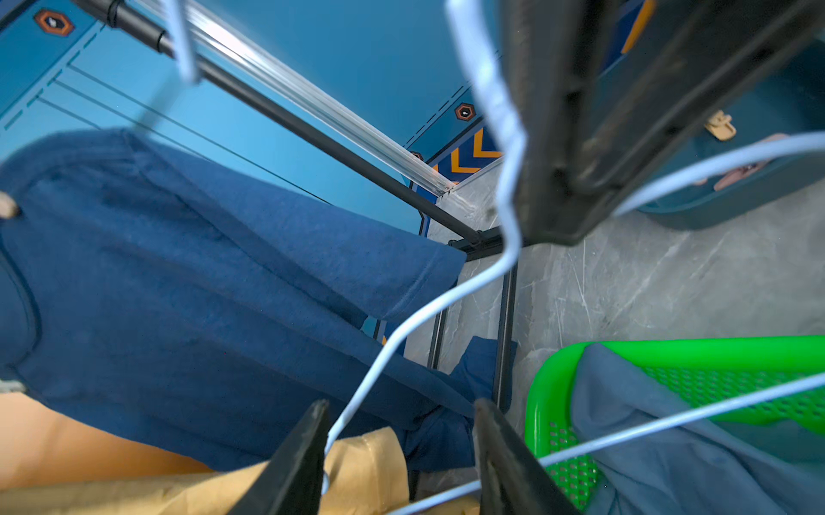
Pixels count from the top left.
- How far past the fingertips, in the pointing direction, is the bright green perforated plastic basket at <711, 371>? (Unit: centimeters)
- Approx. 8.1 centimeters.
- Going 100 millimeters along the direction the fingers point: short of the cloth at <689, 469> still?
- Nope.
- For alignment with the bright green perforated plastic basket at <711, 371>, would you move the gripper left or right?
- Right.
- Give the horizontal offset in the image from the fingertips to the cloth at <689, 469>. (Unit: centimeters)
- 20.1 centimeters to the right.
